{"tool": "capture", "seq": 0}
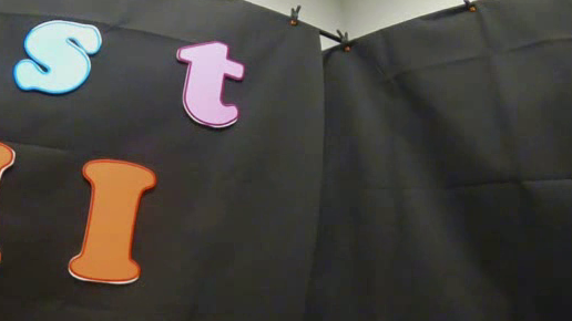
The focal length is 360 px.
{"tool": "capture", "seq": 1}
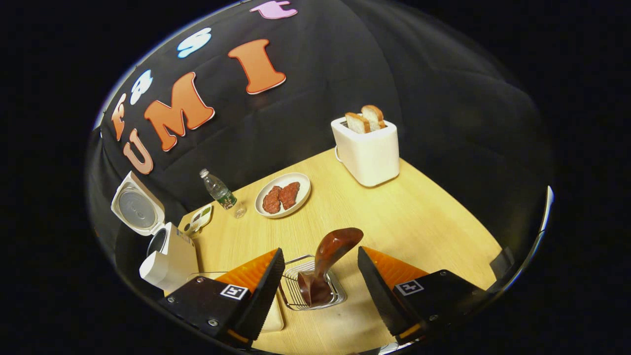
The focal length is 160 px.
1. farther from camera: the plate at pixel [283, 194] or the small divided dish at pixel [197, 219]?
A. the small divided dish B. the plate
A
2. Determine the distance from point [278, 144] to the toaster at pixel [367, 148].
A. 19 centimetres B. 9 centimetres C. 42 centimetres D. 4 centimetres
C
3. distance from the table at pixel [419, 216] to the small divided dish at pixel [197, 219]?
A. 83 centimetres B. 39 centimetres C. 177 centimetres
A
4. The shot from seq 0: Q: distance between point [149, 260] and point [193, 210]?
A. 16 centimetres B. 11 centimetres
A
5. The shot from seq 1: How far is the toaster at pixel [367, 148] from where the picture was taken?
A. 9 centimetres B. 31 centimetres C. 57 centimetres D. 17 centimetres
B
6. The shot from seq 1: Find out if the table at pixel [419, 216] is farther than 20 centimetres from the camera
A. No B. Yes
B
